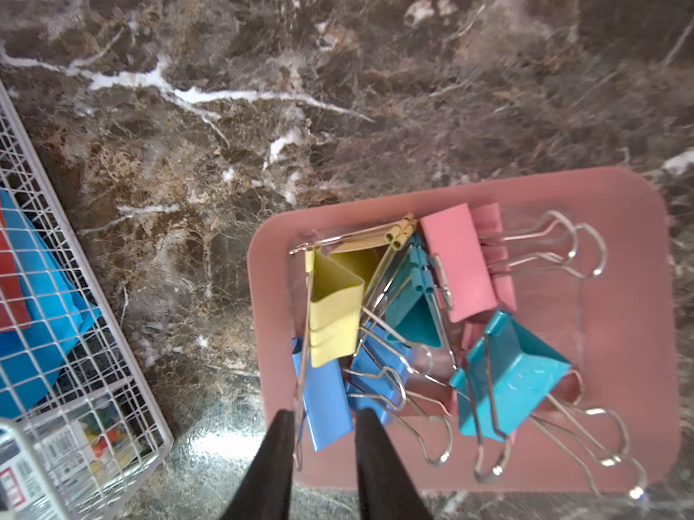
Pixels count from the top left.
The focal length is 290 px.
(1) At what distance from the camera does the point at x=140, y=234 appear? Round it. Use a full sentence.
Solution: The point at x=140, y=234 sits 19cm from the camera.
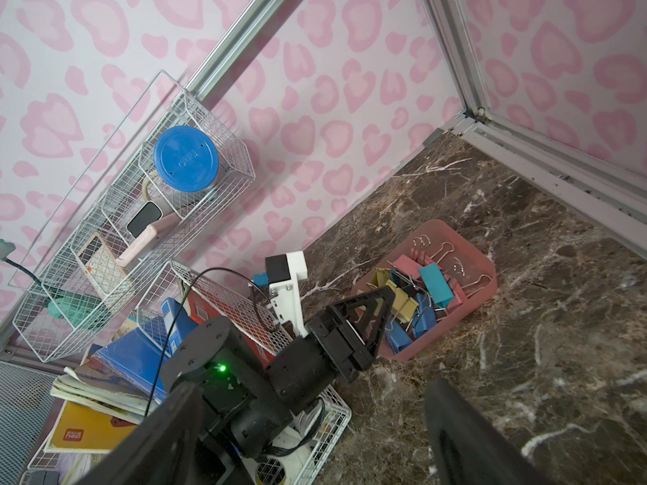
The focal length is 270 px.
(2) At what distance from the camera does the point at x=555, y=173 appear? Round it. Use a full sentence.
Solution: The point at x=555, y=173 sits 41cm from the camera.
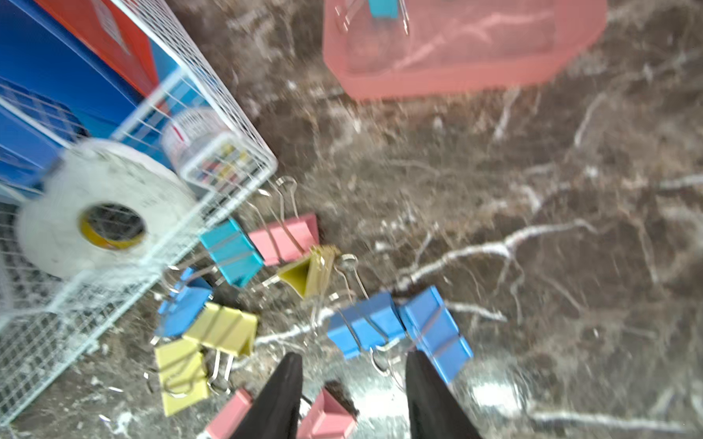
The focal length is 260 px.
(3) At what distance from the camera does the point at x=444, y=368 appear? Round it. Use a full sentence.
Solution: The point at x=444, y=368 sits 19cm from the camera.
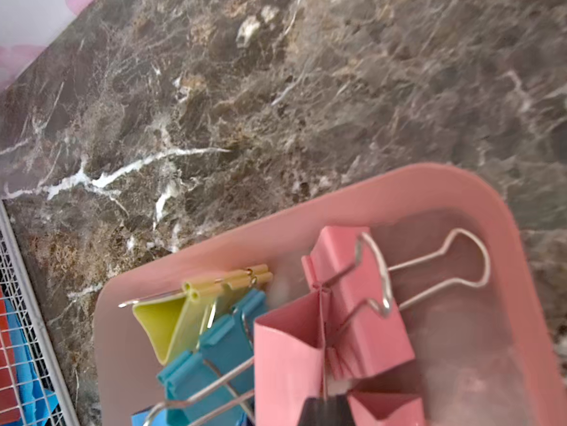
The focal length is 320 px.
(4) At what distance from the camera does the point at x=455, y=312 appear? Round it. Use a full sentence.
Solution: The point at x=455, y=312 sits 11cm from the camera.
